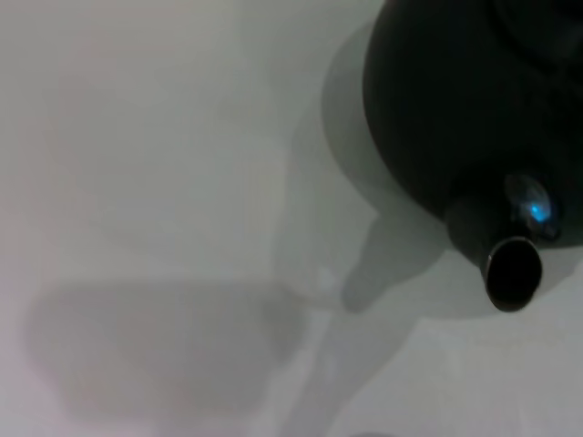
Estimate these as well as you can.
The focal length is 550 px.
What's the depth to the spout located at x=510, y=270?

15.7 cm

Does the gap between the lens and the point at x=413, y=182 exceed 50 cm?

no

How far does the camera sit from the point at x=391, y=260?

24.1 cm

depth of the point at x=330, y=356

22.4 cm

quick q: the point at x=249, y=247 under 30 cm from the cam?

yes

